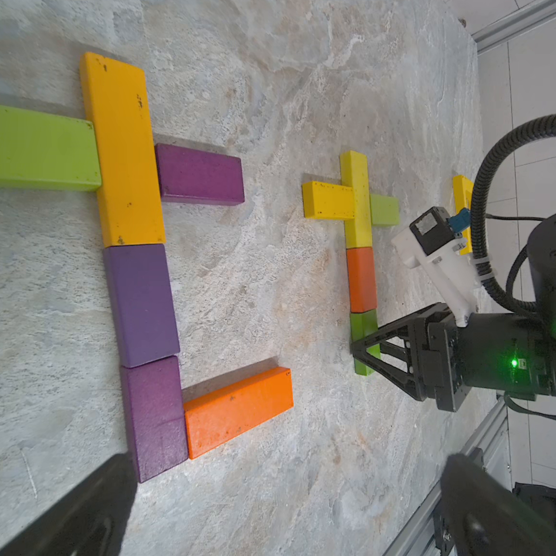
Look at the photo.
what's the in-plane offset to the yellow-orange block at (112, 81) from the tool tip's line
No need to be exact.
9 centimeters to the left / 10 centimeters up.

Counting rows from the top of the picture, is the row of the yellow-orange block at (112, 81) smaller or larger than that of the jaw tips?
Smaller.

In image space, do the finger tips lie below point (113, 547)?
No.

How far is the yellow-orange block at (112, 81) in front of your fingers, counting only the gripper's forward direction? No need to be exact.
~13 centimeters.

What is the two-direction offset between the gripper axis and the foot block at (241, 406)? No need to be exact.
3 centimeters to the left / 8 centimeters down.

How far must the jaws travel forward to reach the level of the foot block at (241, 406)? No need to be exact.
~9 centimeters.

